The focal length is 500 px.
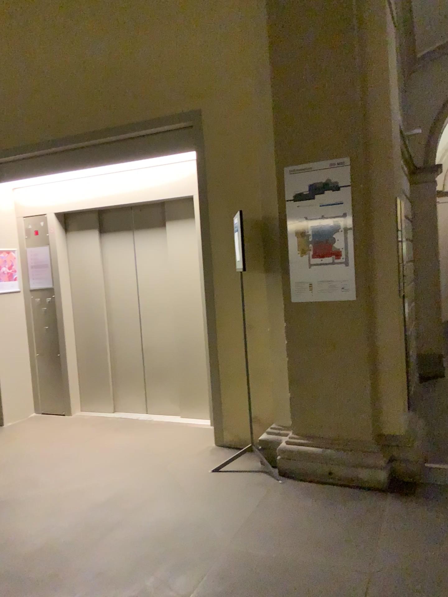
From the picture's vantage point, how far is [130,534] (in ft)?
8.96

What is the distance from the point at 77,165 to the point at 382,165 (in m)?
2.70

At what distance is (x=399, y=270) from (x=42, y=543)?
2.79 meters

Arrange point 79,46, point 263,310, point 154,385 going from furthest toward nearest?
1. point 154,385
2. point 79,46
3. point 263,310

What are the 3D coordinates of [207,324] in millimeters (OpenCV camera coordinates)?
(-122, 256, 3936)

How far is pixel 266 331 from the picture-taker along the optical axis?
3785mm

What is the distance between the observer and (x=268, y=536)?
263 cm

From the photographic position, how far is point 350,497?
9.83 ft

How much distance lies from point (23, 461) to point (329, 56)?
12.1 feet

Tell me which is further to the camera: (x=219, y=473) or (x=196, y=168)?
(x=196, y=168)

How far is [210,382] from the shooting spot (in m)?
4.00

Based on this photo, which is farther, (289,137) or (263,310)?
(263,310)

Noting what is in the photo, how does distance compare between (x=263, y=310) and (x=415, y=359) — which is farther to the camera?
(x=263, y=310)

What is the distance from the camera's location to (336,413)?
3.31m

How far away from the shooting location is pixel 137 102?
4129mm

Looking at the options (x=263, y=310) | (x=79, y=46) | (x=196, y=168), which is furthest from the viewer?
(x=79, y=46)

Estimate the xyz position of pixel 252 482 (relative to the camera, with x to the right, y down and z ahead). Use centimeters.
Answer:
(19, 126, 327)

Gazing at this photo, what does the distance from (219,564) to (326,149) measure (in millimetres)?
2472

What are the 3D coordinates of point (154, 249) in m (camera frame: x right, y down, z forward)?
(-0.67, -0.41, 4.84)

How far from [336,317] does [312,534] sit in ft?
4.33

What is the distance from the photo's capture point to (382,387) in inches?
131

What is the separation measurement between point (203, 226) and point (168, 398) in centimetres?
187

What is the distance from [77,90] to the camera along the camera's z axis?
4.36 meters
